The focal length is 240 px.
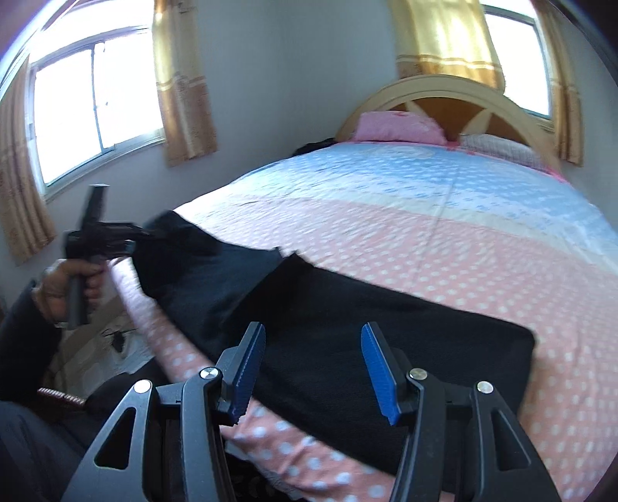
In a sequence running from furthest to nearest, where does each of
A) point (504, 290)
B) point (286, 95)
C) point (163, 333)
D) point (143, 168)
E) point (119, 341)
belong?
point (286, 95) > point (143, 168) > point (119, 341) > point (163, 333) > point (504, 290)

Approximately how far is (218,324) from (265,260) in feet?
0.365

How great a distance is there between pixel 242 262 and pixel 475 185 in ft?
2.126

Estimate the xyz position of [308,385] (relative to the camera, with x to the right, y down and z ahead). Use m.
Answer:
(-0.002, 0.094, 0.171)

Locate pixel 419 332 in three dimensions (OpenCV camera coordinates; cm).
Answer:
(9.6, 5.9, 19.0)

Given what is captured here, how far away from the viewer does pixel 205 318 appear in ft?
0.804

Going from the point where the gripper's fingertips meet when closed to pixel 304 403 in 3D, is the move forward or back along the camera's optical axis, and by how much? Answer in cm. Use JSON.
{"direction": "forward", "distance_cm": 3.1}

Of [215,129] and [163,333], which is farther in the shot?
[215,129]

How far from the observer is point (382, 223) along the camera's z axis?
39.6 centimetres

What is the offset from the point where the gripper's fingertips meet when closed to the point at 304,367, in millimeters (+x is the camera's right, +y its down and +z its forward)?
(-7, 48, 55)

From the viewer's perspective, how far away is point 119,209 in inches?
40.82

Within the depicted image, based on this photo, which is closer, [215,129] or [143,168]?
[143,168]

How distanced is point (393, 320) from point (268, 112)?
2.140m

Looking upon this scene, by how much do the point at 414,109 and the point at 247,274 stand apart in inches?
72.25

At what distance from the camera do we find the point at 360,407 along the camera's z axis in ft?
0.486

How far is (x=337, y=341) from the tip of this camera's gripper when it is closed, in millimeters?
80

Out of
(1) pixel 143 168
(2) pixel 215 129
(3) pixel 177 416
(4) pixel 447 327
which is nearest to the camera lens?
(3) pixel 177 416

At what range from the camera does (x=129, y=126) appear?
0.988 metres

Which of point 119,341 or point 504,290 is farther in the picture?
point 119,341

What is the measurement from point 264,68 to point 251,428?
2369 millimetres

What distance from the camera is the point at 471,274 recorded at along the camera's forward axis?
0.812 feet

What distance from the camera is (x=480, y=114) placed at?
3.636ft

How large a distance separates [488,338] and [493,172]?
86.9cm

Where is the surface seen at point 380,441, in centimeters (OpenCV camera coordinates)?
(4.7, 12.0, 12.5)

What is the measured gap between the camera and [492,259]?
0.865ft

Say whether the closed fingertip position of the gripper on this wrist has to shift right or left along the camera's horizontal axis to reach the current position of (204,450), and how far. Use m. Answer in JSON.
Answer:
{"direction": "left", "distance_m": 0.027}

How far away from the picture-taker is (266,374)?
0.607 feet
